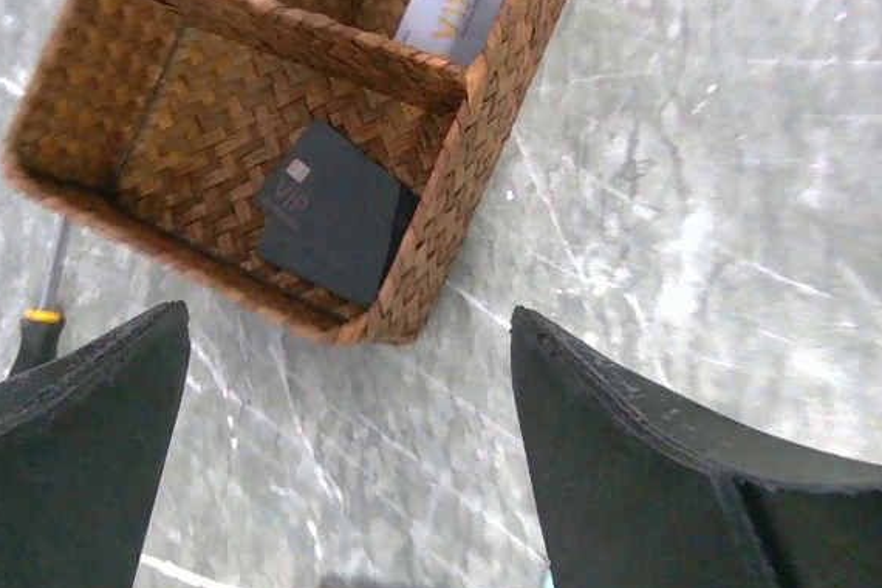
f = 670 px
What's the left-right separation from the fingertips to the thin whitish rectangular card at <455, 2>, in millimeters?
43mm right, approximately.
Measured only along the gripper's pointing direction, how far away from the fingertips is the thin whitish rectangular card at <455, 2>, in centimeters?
Roughly 21.0cm.
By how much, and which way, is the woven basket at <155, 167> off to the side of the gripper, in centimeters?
Roughly 11.4cm left.
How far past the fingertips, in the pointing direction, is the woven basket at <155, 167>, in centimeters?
17.7cm more.
